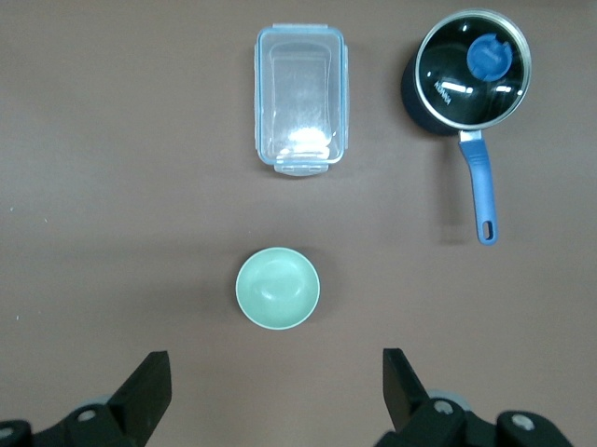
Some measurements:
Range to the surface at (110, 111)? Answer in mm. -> 598 mm
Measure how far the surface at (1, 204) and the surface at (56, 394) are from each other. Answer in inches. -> 13.5 in
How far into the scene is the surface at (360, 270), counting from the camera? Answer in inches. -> 24.7 in
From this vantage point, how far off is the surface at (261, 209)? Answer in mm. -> 616 mm
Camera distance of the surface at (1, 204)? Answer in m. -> 0.606 m
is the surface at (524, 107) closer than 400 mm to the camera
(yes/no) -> no
